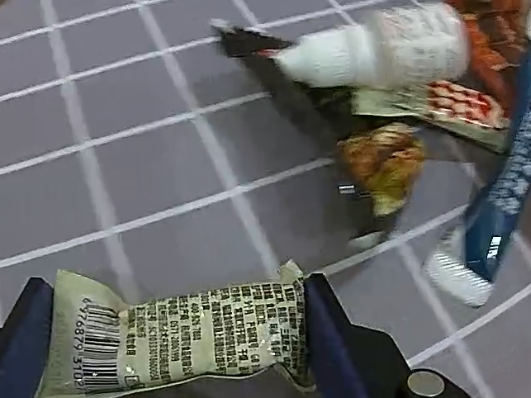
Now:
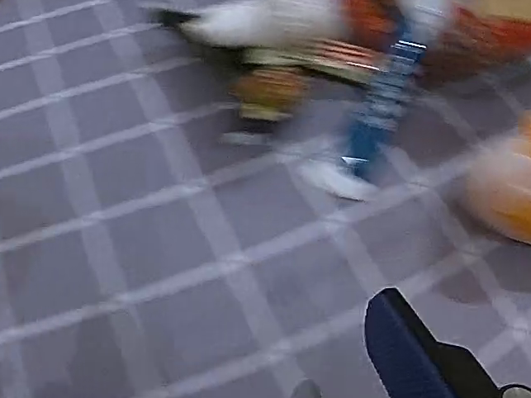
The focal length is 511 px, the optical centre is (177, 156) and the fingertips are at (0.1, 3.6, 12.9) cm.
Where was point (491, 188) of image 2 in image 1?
out of view
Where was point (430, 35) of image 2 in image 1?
out of view
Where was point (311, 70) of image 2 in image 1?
[422, 122]
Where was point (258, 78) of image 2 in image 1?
[380, 146]
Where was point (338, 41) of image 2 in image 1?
[452, 83]
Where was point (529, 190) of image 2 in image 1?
out of view
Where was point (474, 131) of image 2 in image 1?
out of view
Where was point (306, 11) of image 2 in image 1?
[426, 45]
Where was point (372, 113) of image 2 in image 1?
[509, 195]
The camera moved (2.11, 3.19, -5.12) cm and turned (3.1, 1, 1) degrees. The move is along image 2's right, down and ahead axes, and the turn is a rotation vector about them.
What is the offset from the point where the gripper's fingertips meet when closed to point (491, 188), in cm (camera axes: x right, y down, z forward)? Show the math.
Match in image 1: out of view, so can't triangulate
Estimated depth: about 13.6 cm
Right of the camera: about 9.7 cm
Down from the camera: about 1.0 cm
Offset = (right, down, depth) - fingertips = (9.7, 1.0, 13.6) - (0.1, 3.6, 12.9) = (9.6, -2.6, 0.7) cm
Between the fingers? no
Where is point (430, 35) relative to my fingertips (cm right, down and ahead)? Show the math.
Match in image 1: out of view, so can't triangulate
Estimated depth: about 18.4 cm
Right of the camera: about 10.2 cm
Down from the camera: about -4.9 cm
Offset = (right, down, depth) - fingertips = (10.2, -4.9, 18.4) - (0.1, 3.6, 12.9) = (10.1, -8.5, 5.5) cm
Between the fingers? no
